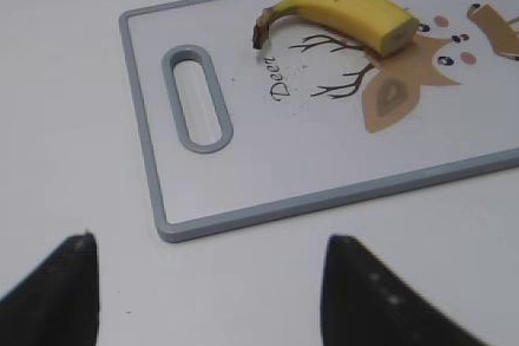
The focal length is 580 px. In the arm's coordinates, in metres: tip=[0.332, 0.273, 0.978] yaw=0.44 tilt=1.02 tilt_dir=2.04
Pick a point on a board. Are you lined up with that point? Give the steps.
Board: at (299, 142)
Where the gripper would land if lowered vertically: below the picture
Error right in the picture ~ 0.056 m
Error up in the picture ~ 0.191 m
Picture right, in the arm's axes = (cos(yaw), sin(yaw)) = (cos(0.44), sin(0.44)) = (0.905, 0.426)
Picture up, in the arm's axes = (-sin(yaw), cos(yaw)) = (-0.426, 0.905)
Move = error right * picture right + error up * picture up = 0.056 * (0.905, 0.426) + 0.191 * (-0.426, 0.905) = (-0.031, 0.197) m
Goal = tip + move = (0.332, 0.273) + (-0.031, 0.197) = (0.301, 0.470) m
Distance to move = sqrt((-0.031)**2 + 0.197**2) = 0.199 m
Lined up (within 0.02 m)? 0.199 >= 0.02, so no
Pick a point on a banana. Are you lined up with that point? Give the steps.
Banana: at (346, 8)
Where the gripper would land if lowered vertically: below the picture
Error right in the picture ~ 0.100 m
Error up in the picture ~ 0.300 m
Picture right, in the arm's axes = (cos(yaw), sin(yaw)) = (cos(0.44), sin(0.44)) = (0.905, 0.426)
Picture up, in the arm's axes = (-sin(yaw), cos(yaw)) = (-0.426, 0.905)
Move = error right * picture right + error up * picture up = 0.100 * (0.905, 0.426) + 0.300 * (-0.426, 0.905) = (-0.037, 0.314) m
Goal = tip + move = (0.332, 0.273) + (-0.037, 0.314) = (0.295, 0.587) m
Distance to move = sqrt((-0.037)**2 + 0.314**2) = 0.316 m
Lined up (within 0.02 m)? 0.316 >= 0.02, so no
